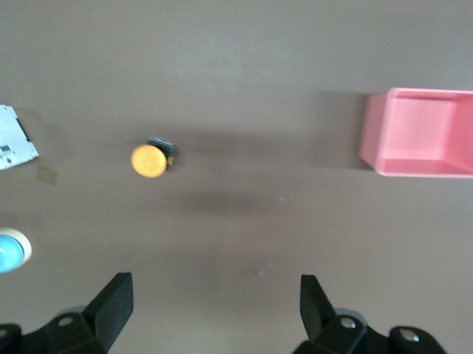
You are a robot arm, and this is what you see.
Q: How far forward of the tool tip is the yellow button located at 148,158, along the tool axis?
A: Roughly 18.7 cm.
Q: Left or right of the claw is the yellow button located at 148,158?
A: Left, as far as I can tell.
